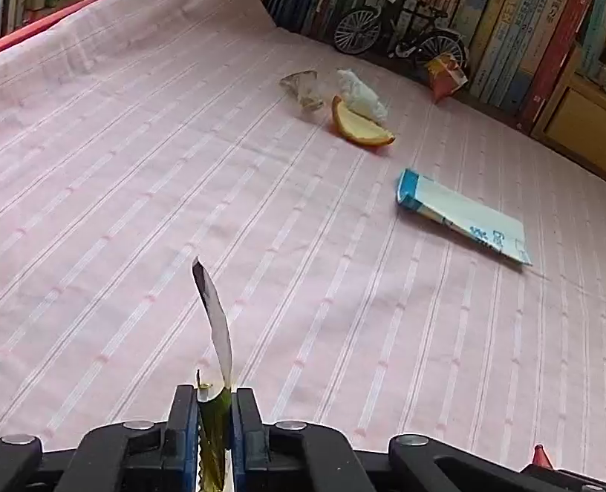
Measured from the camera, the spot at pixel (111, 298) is 28.3 centimeters away.
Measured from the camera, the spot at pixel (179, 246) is 32.5 centimeters away.
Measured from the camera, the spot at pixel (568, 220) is 51.0 centimeters away.
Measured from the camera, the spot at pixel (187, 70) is 48.5 centimeters away.
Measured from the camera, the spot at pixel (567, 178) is 58.2 centimeters away.
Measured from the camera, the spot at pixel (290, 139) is 44.4 centimeters away.
